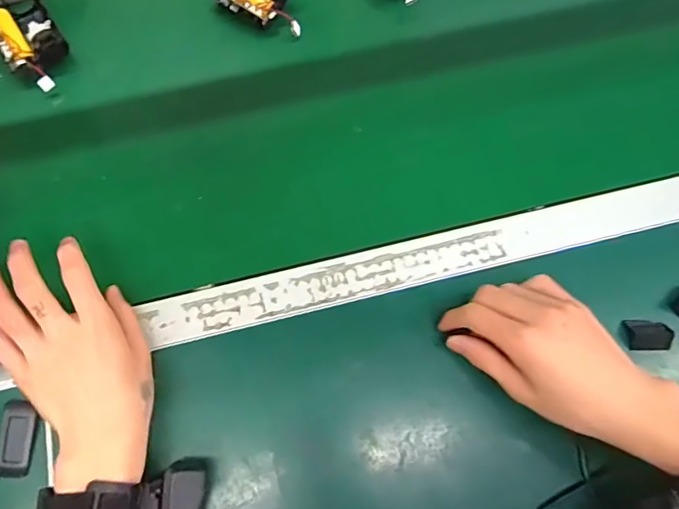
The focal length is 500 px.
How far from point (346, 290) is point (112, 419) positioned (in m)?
0.214

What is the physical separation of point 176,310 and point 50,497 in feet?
0.530

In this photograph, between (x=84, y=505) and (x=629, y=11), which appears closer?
(x=84, y=505)

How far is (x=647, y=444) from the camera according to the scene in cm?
36.2

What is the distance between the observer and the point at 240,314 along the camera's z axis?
0.428m

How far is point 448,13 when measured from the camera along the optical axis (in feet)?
2.914

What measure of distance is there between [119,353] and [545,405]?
305 mm

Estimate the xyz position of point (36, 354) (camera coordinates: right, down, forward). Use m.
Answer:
(-0.213, 0.070, 0.325)

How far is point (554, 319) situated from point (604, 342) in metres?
0.044

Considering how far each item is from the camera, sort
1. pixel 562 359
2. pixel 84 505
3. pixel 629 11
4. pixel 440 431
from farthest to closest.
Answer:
pixel 629 11 > pixel 440 431 > pixel 562 359 > pixel 84 505

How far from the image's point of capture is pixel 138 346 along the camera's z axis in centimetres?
37.1

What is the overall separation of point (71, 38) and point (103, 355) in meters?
0.370

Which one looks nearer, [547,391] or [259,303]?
[547,391]

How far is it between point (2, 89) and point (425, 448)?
54.9 cm

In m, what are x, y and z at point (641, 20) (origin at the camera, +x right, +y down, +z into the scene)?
(0.416, -0.332, 0.739)

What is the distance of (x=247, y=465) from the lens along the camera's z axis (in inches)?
15.36

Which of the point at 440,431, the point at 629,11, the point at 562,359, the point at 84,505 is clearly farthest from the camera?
the point at 629,11

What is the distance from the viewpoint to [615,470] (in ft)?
1.325

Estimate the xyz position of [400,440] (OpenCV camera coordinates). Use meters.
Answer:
(0.044, 0.145, 0.412)

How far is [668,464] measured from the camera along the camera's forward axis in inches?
14.16

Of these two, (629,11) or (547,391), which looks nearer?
(547,391)

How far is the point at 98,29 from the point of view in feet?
1.652

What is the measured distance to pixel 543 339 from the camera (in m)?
0.370
